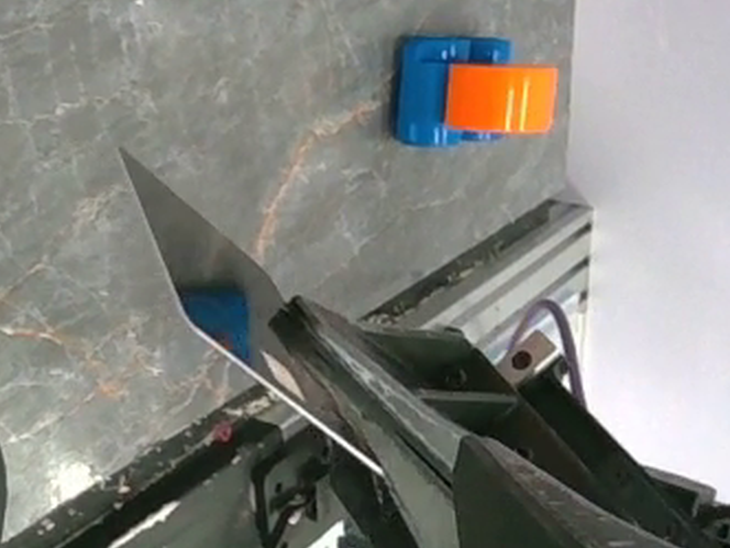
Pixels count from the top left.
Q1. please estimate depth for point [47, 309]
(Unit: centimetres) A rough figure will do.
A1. About 36 cm.

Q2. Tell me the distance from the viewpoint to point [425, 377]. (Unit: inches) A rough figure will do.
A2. Around 11 in.

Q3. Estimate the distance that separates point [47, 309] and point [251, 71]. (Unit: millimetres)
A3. Roughly 145 mm.

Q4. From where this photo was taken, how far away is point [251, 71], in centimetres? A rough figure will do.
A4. Depth: 43 cm.

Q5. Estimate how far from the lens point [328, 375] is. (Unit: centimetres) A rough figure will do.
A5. 22 cm, roughly.

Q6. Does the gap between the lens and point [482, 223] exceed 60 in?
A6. no

